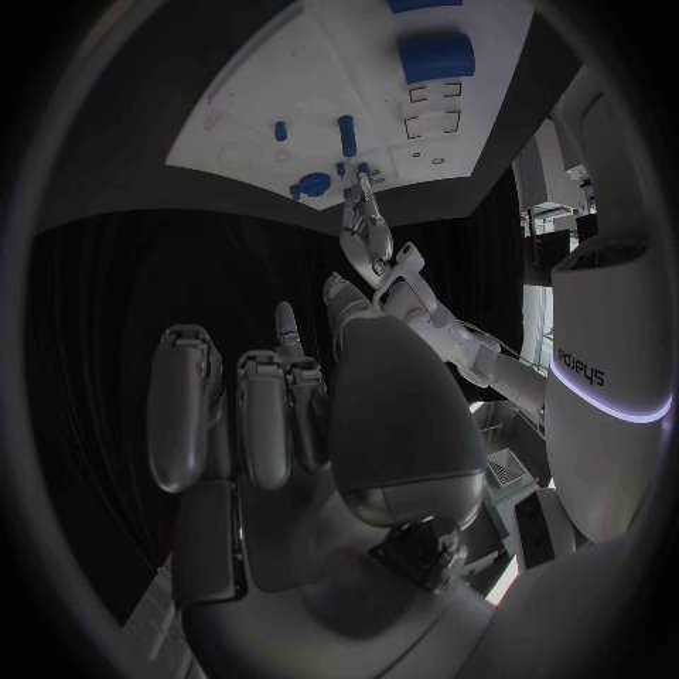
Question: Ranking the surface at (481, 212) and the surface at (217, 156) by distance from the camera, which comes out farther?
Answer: The surface at (481, 212).

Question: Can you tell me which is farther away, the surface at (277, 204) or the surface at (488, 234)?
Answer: The surface at (488, 234).

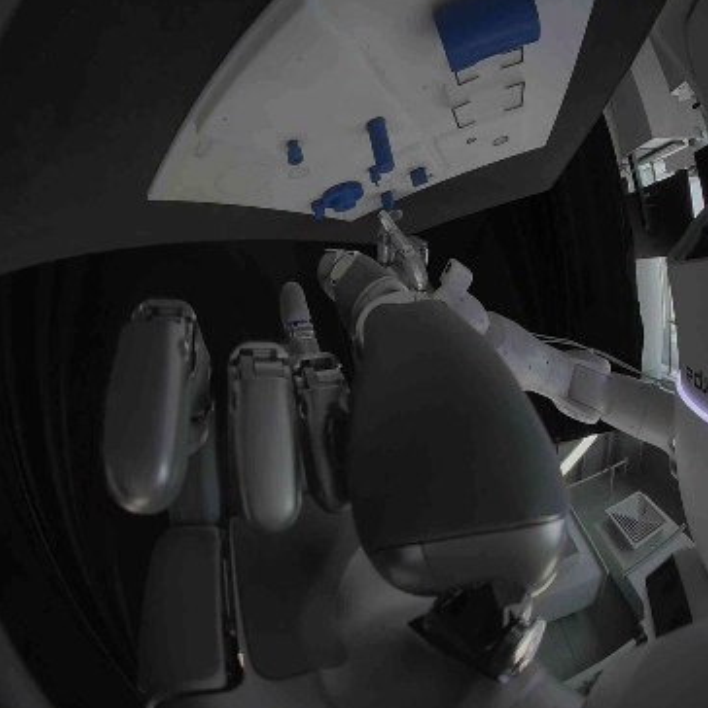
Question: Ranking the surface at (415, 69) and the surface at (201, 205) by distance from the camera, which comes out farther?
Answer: The surface at (201, 205).

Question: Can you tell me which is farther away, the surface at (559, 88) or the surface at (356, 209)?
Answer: The surface at (356, 209).

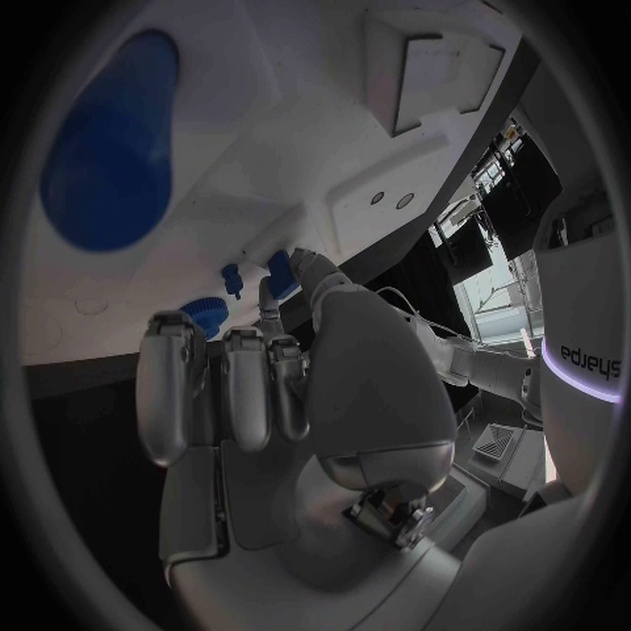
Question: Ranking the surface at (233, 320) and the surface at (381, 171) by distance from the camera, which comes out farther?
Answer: The surface at (233, 320).

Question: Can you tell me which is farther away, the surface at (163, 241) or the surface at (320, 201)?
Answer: The surface at (320, 201).

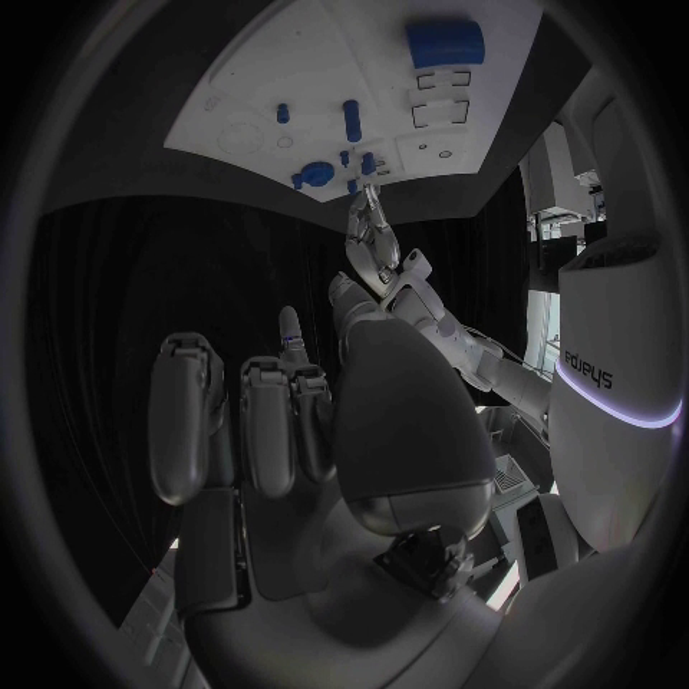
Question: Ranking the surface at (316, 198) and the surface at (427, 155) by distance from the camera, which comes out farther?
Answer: The surface at (316, 198).

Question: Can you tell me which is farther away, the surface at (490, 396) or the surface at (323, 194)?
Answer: The surface at (490, 396).

